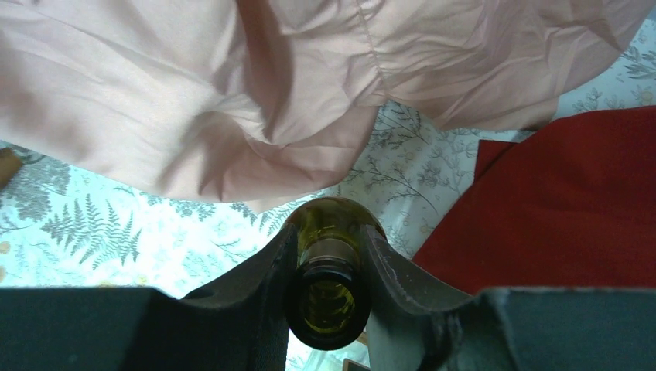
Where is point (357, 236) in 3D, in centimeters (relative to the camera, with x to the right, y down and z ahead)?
(1.1, 2.0, 14.2)

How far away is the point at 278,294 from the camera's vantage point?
8.8cm

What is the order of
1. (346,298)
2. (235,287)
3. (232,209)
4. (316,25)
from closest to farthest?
(235,287), (346,298), (316,25), (232,209)

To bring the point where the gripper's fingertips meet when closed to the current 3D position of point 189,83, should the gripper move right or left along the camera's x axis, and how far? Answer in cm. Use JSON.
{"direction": "left", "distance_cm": 6.4}

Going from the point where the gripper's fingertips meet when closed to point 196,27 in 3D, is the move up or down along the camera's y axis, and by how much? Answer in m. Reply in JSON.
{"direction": "up", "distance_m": 0.083}

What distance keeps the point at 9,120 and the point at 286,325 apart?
0.542 feet

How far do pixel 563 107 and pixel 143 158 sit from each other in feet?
1.420

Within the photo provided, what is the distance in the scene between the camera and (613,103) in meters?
0.380

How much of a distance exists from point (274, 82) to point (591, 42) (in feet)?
0.998

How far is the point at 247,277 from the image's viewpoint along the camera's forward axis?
8.6 centimetres

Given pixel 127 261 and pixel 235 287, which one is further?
pixel 127 261

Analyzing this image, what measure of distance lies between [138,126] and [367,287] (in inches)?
5.81

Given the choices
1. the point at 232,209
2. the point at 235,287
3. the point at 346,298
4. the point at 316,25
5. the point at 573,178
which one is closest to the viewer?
the point at 235,287

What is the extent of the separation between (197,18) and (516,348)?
5.82 inches

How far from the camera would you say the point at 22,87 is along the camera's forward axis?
145 millimetres

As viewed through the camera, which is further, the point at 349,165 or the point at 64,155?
the point at 349,165

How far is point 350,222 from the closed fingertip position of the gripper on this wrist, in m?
0.011

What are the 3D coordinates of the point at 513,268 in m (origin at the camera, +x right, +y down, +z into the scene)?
(0.127, 0.055, 0.232)

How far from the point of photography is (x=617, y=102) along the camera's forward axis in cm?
38.0

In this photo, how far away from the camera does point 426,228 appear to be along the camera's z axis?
0.402 metres

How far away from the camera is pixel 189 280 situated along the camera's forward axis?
438 millimetres

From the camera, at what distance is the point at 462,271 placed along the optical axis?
0.886ft

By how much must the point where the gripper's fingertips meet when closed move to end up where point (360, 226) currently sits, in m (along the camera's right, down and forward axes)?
(0.013, -0.002, -0.002)

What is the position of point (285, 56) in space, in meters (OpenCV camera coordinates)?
(-0.028, -0.083, 0.208)

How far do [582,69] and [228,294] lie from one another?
41.3cm

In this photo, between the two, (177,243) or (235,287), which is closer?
(235,287)

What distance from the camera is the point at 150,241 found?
449mm
